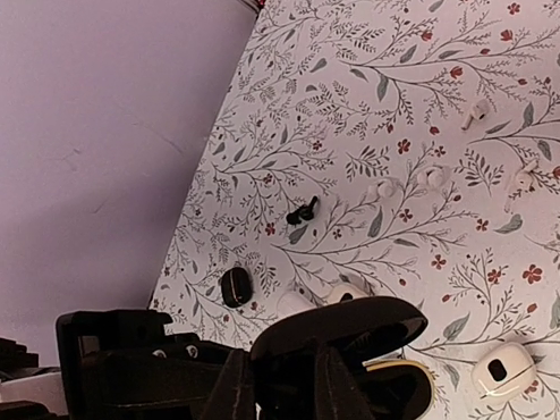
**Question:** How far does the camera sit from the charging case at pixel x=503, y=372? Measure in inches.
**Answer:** approx. 9.5 in

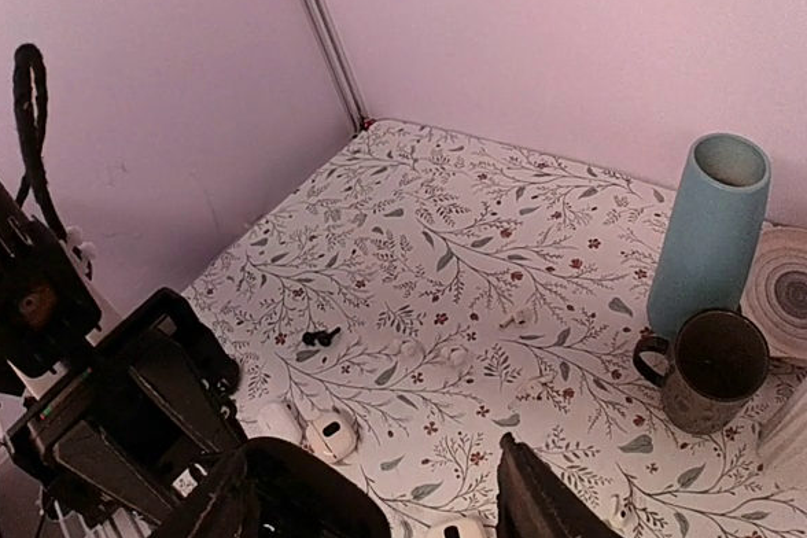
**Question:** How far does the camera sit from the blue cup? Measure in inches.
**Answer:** approx. 11.7 in

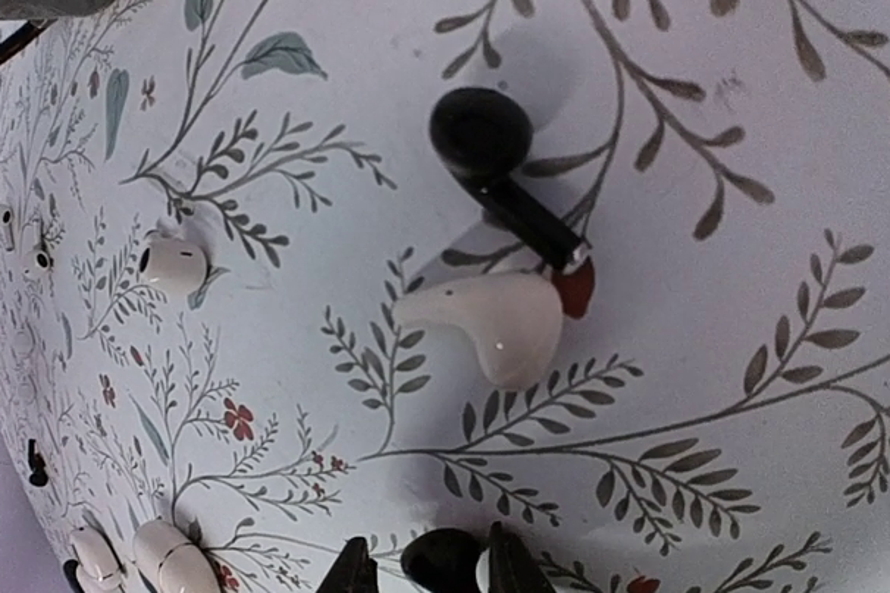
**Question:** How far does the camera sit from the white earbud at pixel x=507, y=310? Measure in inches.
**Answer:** approx. 2.7 in

